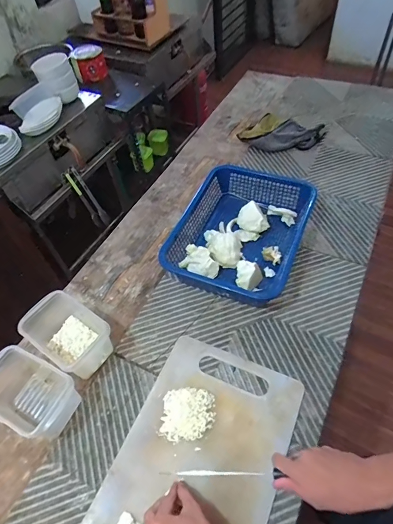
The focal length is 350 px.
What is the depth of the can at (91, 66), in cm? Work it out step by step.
Endpoints: (83, 44), (94, 82)
Physical size ≈ 18.0 cm
Apparent size = √((94 − 83)² + (82 − 44)²) = 40 px
Distance from the camera = focal length × physical size / apparent size = 350 × 18.0 / 40 = 157.5 cm
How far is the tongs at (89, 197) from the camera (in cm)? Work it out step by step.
Endpoints: (67, 170), (107, 226)
Physical size ≈ 28.8 cm
Apparent size = √((107 − 67)² + (226 − 170)²) = 69 px
Distance from the camera = focal length × physical size / apparent size = 350 × 28.8 / 69 = 146.1 cm
